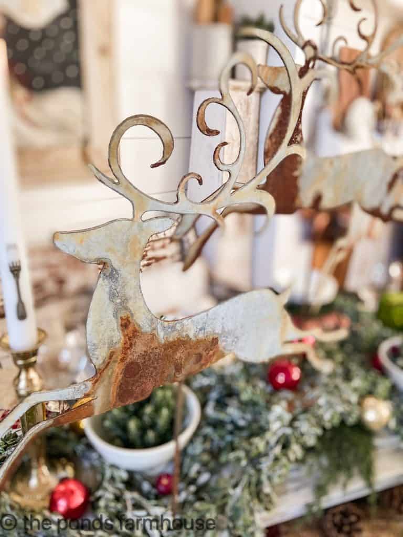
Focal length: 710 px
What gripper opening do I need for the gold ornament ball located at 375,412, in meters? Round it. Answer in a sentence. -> The gold ornament ball located at 375,412 has a width of 0.03m.
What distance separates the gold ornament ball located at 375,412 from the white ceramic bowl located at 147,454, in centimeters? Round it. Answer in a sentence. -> The straight-line distance between the gold ornament ball located at 375,412 and the white ceramic bowl located at 147,454 is 24cm.
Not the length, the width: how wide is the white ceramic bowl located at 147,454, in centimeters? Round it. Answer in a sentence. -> Measured across, the white ceramic bowl located at 147,454 comes to 9cm.
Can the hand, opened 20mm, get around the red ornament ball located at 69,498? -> No.
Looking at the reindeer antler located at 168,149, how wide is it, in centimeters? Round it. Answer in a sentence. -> The width across the reindeer antler located at 168,149 works out to 12cm.
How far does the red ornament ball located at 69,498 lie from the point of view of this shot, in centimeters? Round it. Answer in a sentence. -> The depth of the red ornament ball located at 69,498 is 61cm.
